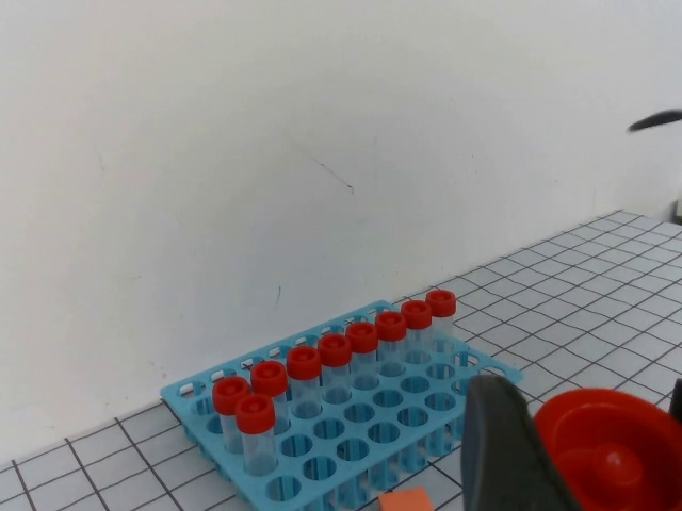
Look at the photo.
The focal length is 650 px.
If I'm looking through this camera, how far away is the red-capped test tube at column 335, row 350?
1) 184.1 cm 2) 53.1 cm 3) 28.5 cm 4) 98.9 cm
2) 53.1 cm
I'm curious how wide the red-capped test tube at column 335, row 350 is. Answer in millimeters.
23 mm
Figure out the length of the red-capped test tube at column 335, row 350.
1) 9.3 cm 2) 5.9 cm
2) 5.9 cm
